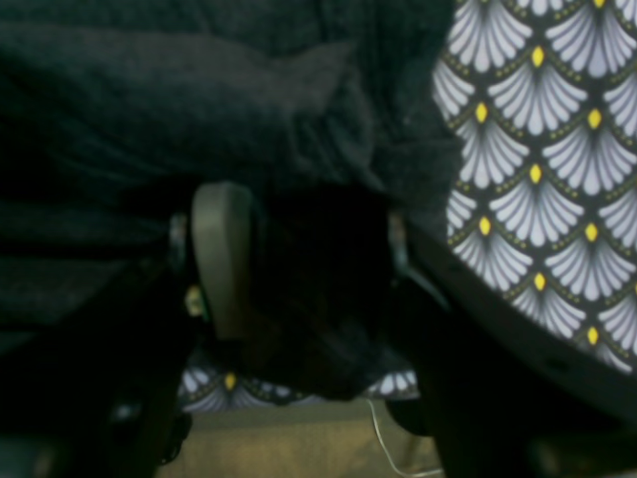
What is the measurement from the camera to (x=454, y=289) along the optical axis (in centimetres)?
7.4

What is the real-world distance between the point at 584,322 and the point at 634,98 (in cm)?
8.2

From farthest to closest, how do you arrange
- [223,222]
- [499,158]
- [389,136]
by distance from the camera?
1. [499,158]
2. [389,136]
3. [223,222]

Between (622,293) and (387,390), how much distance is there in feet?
0.318

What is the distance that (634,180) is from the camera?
0.136 m

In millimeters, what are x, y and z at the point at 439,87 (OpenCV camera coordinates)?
(41, -51, 126)

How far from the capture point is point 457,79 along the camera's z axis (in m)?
0.126

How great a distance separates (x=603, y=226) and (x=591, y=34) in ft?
0.219

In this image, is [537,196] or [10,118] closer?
[10,118]

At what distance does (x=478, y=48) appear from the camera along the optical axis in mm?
125

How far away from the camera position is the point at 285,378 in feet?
0.373

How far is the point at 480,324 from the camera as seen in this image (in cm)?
6.5

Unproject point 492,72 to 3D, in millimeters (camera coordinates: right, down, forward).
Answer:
(59, -57, 127)

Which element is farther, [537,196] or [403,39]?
[537,196]

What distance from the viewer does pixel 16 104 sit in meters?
0.091

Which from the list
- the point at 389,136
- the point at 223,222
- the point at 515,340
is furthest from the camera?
the point at 389,136

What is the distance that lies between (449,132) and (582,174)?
0.177 feet

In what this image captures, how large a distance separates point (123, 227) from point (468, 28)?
129mm

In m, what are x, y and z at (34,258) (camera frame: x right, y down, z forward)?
(-0.083, 0.006, 0.102)

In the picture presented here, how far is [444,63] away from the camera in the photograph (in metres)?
0.125

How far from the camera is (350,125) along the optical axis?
0.104 m

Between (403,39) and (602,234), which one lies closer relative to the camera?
(403,39)

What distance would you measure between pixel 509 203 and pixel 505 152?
0.018 metres
